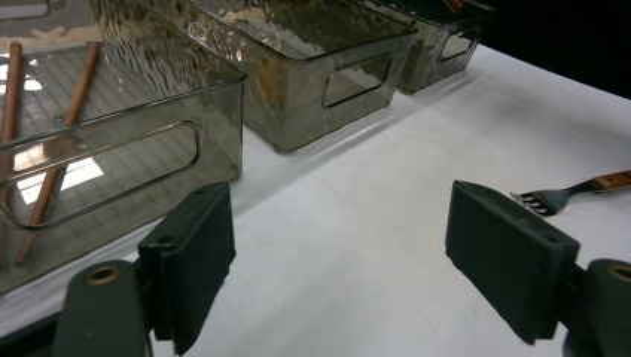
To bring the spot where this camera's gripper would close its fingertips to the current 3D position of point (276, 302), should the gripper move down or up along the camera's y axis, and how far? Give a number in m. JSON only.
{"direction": "down", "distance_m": 0.056}

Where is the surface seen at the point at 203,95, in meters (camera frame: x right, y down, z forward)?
(-0.056, -0.041, 0.160)

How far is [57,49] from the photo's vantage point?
31.4 cm

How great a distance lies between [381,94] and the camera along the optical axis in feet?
0.997

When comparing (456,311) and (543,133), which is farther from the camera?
(543,133)

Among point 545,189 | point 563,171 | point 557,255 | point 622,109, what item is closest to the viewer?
point 557,255

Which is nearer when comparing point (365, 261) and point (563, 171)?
point (365, 261)

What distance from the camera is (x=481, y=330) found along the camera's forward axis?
0.171m

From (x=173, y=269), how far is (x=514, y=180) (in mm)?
289

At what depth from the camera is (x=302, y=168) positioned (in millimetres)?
243

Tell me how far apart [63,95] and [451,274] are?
322mm

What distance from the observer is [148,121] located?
0.479 feet

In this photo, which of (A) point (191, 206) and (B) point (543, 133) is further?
(B) point (543, 133)

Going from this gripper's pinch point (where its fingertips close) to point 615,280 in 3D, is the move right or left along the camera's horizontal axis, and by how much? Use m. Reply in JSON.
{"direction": "right", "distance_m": 0.046}

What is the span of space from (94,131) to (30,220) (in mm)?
82

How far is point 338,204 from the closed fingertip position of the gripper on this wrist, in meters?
0.110

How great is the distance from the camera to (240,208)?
0.206 meters

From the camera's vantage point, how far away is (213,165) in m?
0.196

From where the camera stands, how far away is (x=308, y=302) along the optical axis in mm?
168

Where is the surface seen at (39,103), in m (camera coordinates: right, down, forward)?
(-0.215, -0.059, 0.250)

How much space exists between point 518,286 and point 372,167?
0.187 m

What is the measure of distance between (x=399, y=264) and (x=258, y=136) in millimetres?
147

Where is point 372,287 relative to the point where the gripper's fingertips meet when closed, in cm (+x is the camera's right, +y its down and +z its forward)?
(2.2, 5.3, 6.6)

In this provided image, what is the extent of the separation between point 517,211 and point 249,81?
0.203 meters

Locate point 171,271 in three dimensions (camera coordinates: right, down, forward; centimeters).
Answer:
(-2.8, 1.8, 6.3)

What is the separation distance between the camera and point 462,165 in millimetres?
278

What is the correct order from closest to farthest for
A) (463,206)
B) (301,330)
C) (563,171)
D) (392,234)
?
(463,206), (301,330), (392,234), (563,171)
